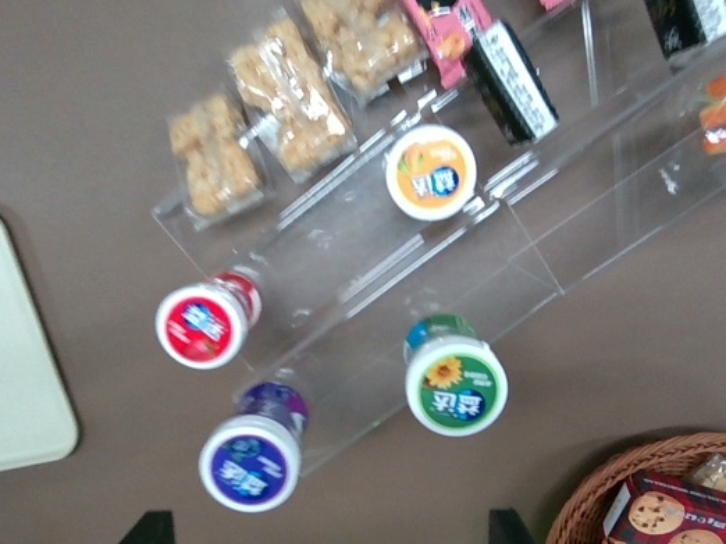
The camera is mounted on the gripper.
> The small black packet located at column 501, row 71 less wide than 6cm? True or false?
true
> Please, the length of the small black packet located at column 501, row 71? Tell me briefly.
I'd say 7.3cm.
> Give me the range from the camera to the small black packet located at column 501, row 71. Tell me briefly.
About 33.5cm from the camera.
